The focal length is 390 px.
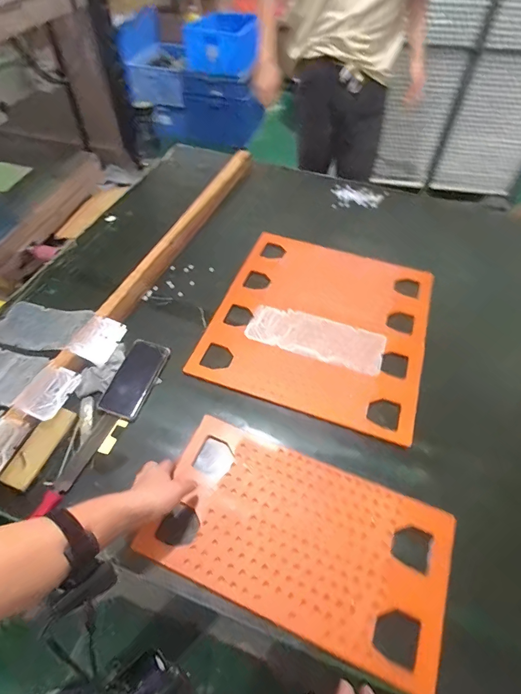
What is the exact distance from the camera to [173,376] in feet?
2.463

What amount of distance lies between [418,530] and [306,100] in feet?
4.933

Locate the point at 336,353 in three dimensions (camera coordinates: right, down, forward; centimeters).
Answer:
(15.4, 1.3, 78.8)

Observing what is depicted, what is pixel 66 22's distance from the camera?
35.67 inches

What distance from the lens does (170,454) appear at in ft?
2.217

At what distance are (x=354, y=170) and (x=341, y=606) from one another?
5.183 feet

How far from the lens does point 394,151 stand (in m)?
2.032

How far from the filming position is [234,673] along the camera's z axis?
3.068 feet

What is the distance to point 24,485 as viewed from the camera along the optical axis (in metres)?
0.616

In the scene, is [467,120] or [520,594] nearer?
[520,594]

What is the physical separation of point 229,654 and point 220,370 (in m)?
0.753

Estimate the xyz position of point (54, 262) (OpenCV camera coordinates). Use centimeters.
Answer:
(-49.2, -20.1, 93.6)

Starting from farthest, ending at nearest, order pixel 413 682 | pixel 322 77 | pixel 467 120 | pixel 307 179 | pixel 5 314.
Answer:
pixel 467 120 > pixel 322 77 > pixel 307 179 > pixel 5 314 > pixel 413 682

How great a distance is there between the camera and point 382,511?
2.006 feet

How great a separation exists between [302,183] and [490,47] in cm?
139.6

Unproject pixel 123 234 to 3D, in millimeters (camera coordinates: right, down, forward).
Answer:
(-358, -294, 1022)

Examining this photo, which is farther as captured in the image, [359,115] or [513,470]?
[359,115]

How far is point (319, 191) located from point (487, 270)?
1.823 ft

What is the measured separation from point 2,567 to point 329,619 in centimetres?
40.3

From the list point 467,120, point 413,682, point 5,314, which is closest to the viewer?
point 413,682

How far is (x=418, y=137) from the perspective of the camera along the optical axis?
2001 millimetres

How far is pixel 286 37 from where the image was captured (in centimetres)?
133.7

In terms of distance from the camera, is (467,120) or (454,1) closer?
(454,1)
